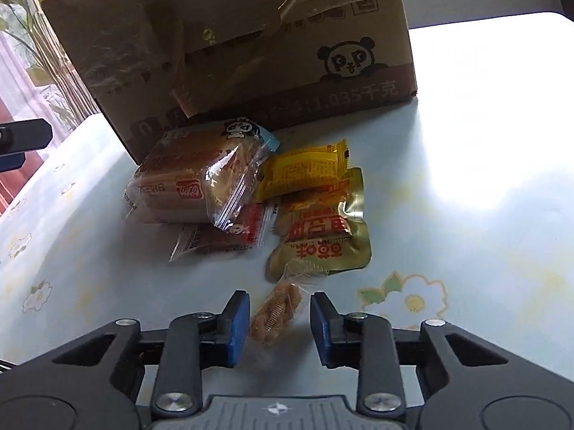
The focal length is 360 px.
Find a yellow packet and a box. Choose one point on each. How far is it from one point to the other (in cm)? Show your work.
Yellow packet: pixel (309, 169), depth ≈ 23.7 cm
Box: pixel (233, 20), depth ≈ 24.0 cm
Difference in the image plane ≈ 13.0 cm
Depth difference = 24.0 - 23.7 = 0.3 cm
Total distance = √(difference in the image plane² + depth difference²) = √(13.0² + 0.3²) = 13.0 cm
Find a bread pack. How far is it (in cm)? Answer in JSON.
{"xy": [197, 181], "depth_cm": 22.3}
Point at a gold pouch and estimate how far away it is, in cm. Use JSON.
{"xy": [323, 233], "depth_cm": 20.2}
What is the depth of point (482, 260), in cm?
15.9
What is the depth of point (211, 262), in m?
0.227
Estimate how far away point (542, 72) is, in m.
0.253
